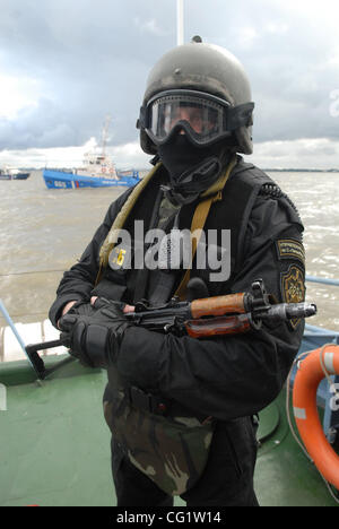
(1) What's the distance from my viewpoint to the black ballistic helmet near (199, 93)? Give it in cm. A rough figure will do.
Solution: 117
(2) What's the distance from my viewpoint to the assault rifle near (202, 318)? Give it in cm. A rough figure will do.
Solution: 107
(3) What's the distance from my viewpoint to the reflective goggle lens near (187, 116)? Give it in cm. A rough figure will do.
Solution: 118
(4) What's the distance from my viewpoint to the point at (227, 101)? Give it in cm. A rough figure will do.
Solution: 120
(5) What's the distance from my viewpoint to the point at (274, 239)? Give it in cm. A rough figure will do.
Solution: 105
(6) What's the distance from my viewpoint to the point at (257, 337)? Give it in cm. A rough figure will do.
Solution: 101
